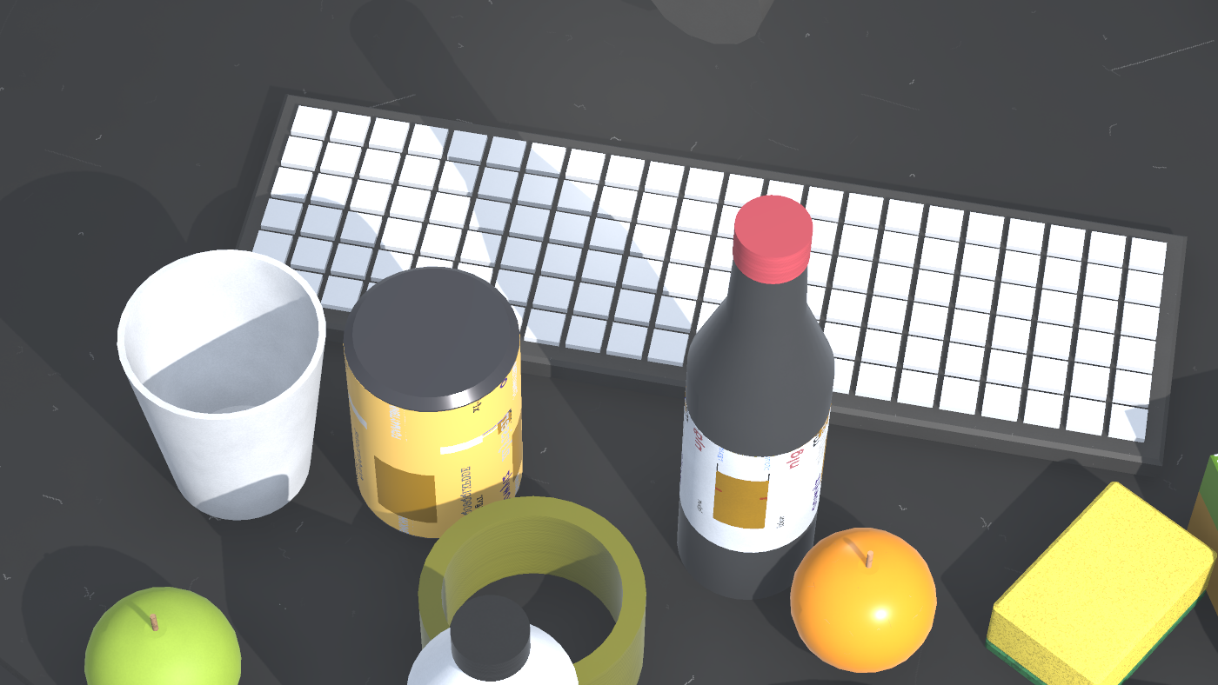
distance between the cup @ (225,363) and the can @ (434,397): 14cm
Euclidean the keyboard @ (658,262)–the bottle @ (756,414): 21cm
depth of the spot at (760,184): 148cm
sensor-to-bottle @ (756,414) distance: 125cm
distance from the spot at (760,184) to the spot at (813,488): 21cm
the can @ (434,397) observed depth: 130cm
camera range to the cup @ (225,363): 140cm
